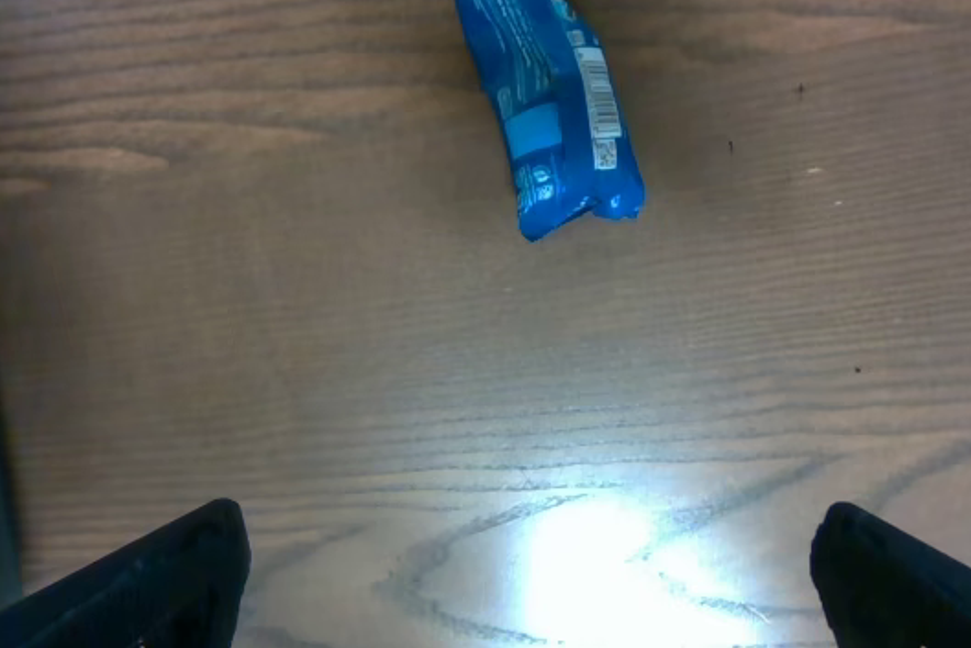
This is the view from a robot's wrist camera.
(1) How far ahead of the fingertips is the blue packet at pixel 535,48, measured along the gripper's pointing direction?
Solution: 0.186 m.
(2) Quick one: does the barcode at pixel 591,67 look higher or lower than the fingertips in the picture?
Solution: Higher.
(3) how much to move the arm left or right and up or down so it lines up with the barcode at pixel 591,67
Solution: 0.026 m right, 0.061 m up.
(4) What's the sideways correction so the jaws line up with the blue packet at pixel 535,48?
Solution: 0.004 m right.
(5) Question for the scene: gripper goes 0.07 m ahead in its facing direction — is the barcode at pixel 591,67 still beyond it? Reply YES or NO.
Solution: YES.
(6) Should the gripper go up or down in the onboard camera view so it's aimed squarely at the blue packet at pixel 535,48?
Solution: Up.
